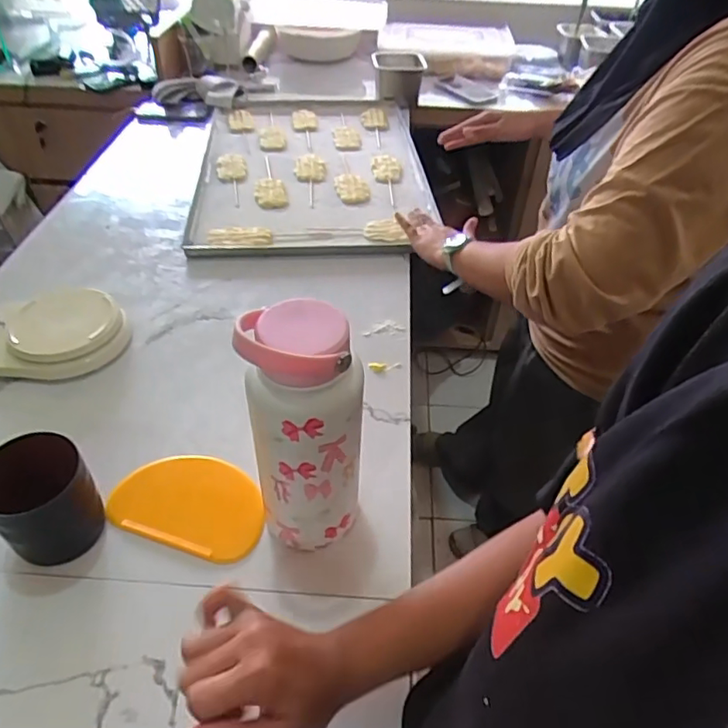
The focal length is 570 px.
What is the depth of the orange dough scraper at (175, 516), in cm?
56.2
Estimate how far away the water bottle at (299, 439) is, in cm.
47.1
